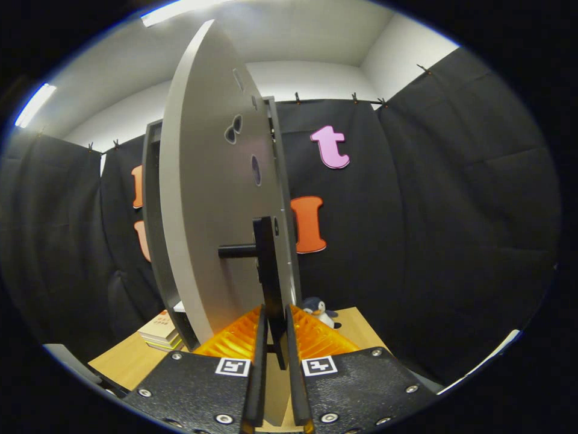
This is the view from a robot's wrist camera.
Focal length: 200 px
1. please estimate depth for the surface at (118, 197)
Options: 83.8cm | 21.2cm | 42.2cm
83.8cm
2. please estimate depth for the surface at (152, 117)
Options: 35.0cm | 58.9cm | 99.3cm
99.3cm
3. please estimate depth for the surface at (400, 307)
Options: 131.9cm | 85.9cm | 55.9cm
85.9cm
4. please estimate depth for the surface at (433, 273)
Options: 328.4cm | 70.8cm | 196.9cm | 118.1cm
70.8cm
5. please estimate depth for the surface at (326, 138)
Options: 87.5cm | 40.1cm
87.5cm
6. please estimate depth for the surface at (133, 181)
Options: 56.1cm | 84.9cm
84.9cm
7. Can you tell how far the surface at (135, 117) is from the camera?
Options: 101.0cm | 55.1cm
101.0cm
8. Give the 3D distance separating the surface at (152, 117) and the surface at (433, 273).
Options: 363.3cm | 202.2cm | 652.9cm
202.2cm
